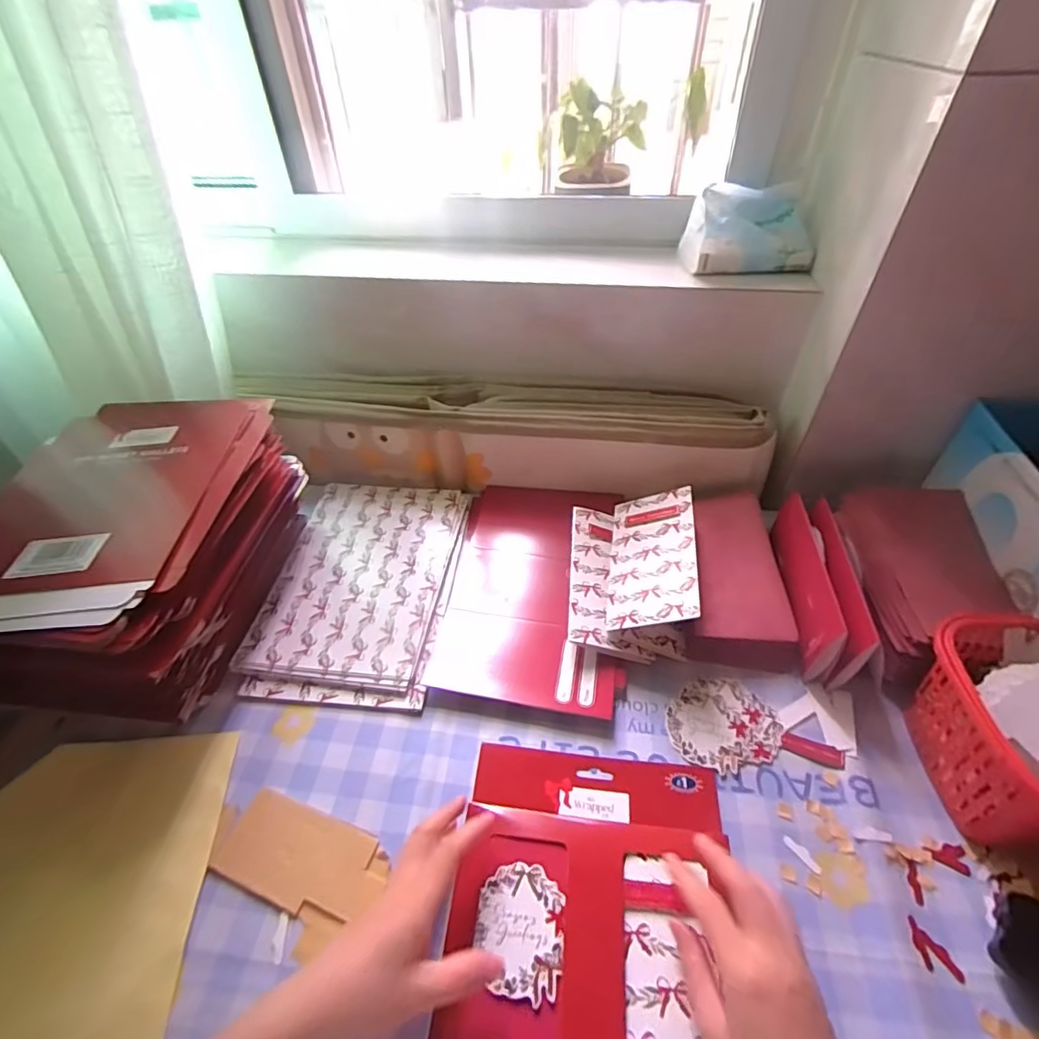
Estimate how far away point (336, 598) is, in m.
0.562
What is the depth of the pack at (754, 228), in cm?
58.3
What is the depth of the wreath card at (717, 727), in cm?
45.9
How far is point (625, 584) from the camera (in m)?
0.501
